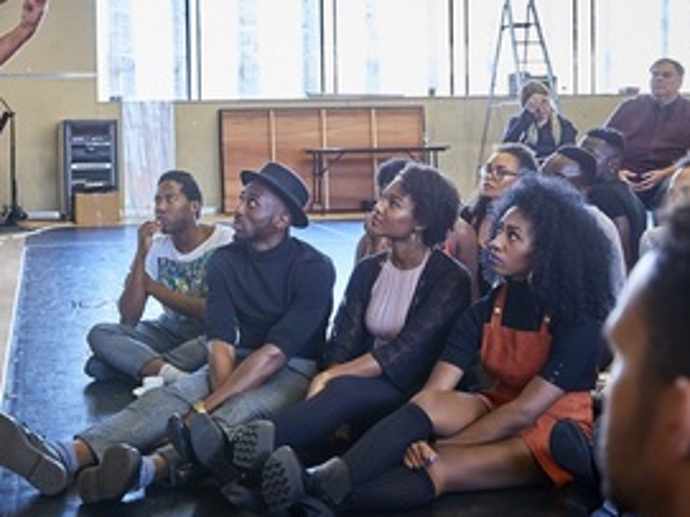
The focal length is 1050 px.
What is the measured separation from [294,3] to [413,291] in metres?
8.61

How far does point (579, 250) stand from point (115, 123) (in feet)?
26.0

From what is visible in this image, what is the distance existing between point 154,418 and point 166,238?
1.22 metres

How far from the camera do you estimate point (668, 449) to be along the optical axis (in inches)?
28.6

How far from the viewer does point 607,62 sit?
12178 mm

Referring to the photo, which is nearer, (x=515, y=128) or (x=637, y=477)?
(x=637, y=477)

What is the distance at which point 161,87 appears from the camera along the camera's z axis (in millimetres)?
10814

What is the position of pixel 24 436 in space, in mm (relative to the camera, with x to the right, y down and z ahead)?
(-781, 437, 2526)

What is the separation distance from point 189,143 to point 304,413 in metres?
8.37

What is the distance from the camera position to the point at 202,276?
12.5 feet

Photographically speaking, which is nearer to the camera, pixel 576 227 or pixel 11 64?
pixel 576 227

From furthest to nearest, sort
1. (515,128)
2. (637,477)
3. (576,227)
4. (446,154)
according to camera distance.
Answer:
(446,154), (515,128), (576,227), (637,477)

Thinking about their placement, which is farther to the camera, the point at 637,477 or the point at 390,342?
the point at 390,342

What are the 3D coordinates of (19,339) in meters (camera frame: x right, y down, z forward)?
(-1.44, 0.37, 4.56)

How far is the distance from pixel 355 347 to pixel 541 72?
9.22m

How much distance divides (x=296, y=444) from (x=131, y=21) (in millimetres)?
8654

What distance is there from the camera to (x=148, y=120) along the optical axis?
1069 centimetres

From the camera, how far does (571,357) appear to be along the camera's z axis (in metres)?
2.71

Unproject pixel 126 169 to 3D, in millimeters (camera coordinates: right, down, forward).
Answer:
(-2267, -917, 10711)

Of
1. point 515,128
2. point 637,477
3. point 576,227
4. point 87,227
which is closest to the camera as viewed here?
point 637,477

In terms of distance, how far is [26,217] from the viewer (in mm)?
10245

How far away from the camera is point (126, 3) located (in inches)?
416

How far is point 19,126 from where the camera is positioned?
33.7ft
